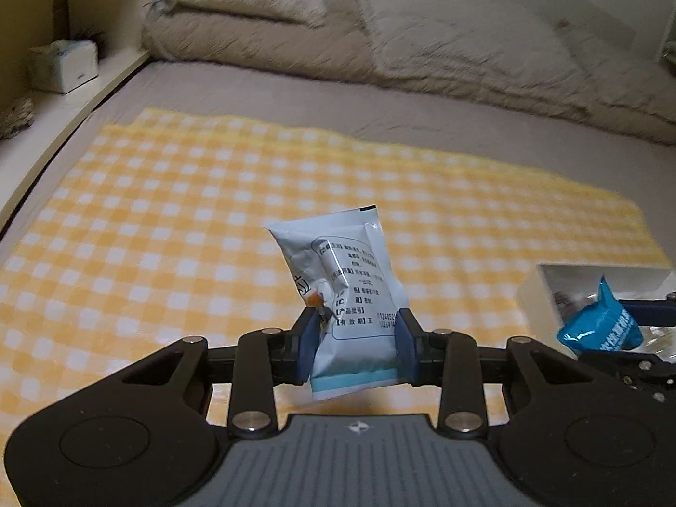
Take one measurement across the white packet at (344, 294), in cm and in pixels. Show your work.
Actual size ≈ 8.1 cm
Endpoints: (322, 215), (371, 387)
Apparent size = sqrt((371 - 322)^2 + (387 - 215)^2) = 179 px
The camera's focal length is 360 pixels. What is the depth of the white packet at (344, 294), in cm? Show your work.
Distance = focal length * actual size / apparent size = 360 * 8.1 / 179 = 16.3 cm
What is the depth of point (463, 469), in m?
0.047
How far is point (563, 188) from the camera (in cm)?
59.0
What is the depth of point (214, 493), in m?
0.041
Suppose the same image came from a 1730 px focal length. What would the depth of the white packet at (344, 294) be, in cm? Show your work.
Distance = focal length * actual size / apparent size = 1730 * 8.1 / 179 = 78.3 cm
